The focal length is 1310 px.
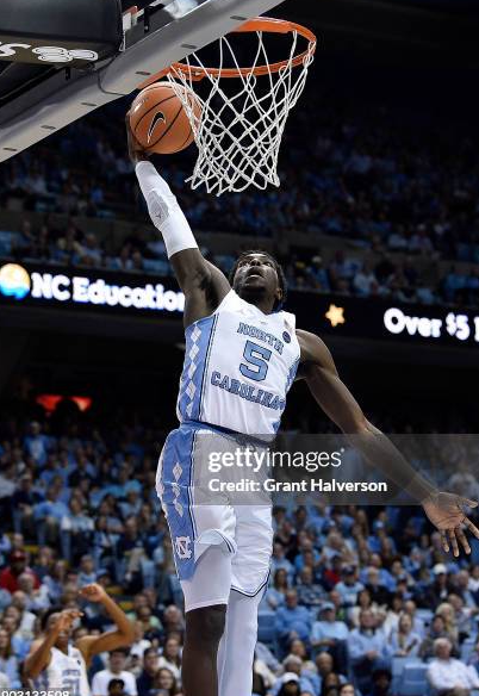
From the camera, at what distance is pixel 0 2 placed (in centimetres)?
428

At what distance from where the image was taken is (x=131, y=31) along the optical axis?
15.1ft

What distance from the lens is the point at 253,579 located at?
4.30m

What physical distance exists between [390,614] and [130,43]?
8.70 m

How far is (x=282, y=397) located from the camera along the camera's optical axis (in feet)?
14.5

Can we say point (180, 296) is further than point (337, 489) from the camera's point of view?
Yes

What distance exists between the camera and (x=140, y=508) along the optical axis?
552 inches

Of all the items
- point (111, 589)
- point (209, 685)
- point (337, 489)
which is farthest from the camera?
point (111, 589)

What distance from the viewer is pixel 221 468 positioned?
167 inches

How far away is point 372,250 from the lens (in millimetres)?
19043

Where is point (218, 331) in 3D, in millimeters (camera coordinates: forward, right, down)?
(4332, -69, -53)

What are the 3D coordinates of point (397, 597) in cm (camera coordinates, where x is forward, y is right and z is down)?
(1269, 152, 241)

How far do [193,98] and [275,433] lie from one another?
1424 mm

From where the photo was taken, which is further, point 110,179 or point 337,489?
point 110,179

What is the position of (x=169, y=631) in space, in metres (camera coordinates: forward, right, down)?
(10.86, -0.58, 2.34)

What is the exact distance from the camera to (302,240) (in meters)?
19.1

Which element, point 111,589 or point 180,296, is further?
point 180,296

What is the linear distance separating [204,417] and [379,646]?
8.04 m

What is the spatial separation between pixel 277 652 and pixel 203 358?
8.02 metres

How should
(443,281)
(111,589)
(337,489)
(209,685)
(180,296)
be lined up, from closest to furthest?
(209,685)
(337,489)
(111,589)
(180,296)
(443,281)

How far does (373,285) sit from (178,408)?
45.2 ft

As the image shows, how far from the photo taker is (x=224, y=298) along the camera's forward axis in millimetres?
4399

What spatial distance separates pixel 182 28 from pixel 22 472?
32.9 feet
